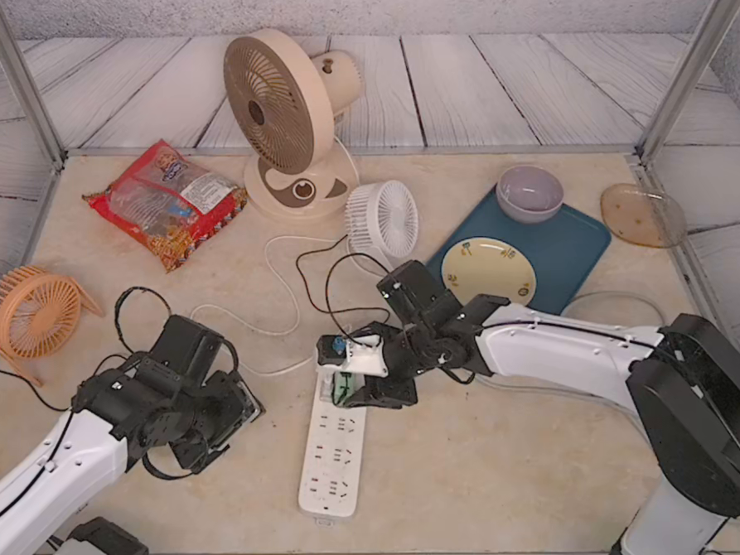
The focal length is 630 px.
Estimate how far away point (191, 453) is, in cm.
72.0
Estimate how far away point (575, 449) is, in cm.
86.8
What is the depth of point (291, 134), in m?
0.963
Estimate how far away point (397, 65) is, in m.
1.129
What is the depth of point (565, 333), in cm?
57.8
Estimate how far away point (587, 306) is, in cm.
100.4
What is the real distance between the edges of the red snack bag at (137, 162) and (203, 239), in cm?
21.8
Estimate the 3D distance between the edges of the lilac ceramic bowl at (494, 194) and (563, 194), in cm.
12.1
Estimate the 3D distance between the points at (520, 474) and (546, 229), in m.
0.421
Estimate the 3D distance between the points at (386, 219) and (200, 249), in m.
0.326
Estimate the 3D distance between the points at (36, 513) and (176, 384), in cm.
17.6
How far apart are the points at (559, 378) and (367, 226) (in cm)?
44.3
